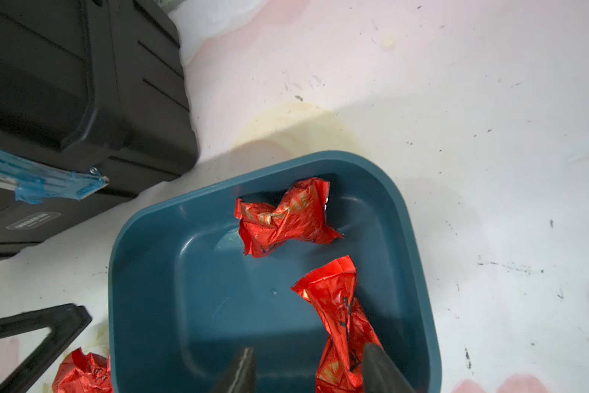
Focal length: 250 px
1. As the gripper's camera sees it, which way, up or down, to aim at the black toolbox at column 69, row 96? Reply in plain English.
To face the black toolbox head-on, the arm should shift in its camera frame up.
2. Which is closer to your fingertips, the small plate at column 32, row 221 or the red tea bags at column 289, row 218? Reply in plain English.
Between the small plate and the red tea bags, my fingertips are closest to the red tea bags.
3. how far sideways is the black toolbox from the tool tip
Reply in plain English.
Centering the tool tip on the black toolbox calls for a sideways translation of 6.0 inches left.
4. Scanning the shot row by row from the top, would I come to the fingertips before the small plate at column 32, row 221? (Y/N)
N.
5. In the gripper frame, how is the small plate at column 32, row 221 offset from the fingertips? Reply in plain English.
The hand-frame displacement from the fingertips to the small plate at column 32, row 221 is 12.1 inches left, 1.5 inches down and 7.1 inches forward.
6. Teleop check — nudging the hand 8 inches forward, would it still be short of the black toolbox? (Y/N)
N
